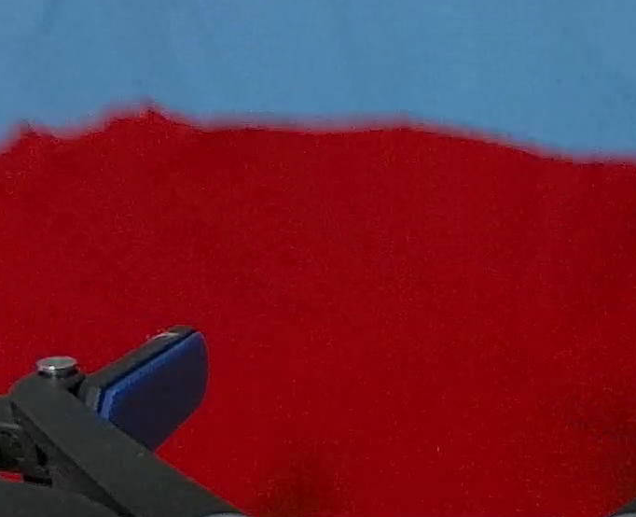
Question: How far is point (x=309, y=43) from where the picture was taken in millimeters? Answer in JSON.
Answer: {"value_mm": 382}

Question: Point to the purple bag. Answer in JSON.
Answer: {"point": null}

Question: Point to a red knit garment, then give the depth in millimeters. Answer in JSON.
Answer: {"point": [400, 273], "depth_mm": 273}

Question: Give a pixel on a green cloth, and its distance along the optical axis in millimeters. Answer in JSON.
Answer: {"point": null, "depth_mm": null}

